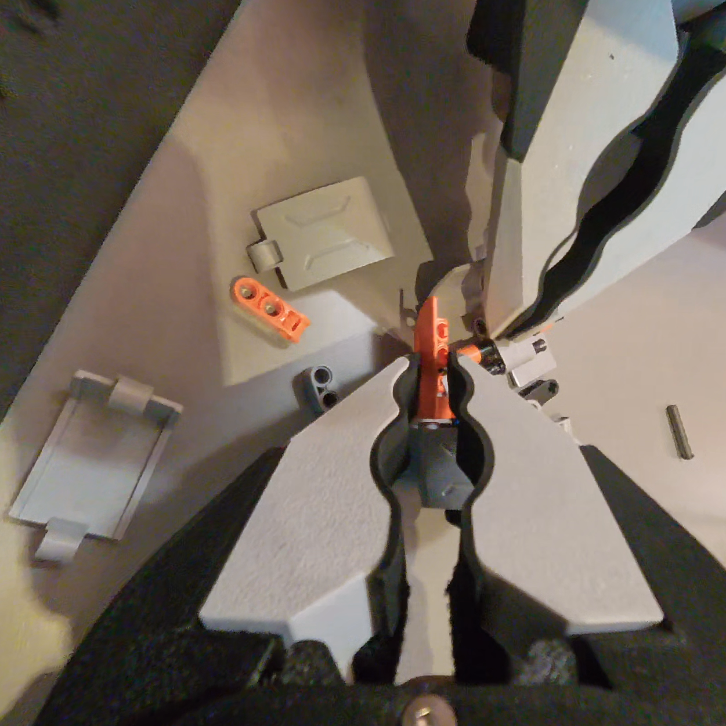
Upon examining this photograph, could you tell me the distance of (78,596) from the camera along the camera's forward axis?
128 millimetres

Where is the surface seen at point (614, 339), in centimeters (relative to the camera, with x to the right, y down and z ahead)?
(12.3, -1.1, 21.1)

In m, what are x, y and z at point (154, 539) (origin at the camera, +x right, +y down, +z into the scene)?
(-0.055, 0.050, 0.135)

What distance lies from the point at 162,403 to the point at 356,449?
58 millimetres

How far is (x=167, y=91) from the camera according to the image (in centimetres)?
13.8

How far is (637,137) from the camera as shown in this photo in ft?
0.435

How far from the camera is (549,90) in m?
0.104

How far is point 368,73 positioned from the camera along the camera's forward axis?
0.560 ft

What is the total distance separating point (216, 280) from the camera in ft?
0.483

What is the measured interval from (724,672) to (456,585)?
12.9 centimetres

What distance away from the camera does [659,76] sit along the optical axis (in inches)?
3.99

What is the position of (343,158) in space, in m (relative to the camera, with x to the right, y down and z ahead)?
(-0.004, -0.067, 0.165)

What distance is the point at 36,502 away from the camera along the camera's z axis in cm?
12.4

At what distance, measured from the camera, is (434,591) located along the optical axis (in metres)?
0.166
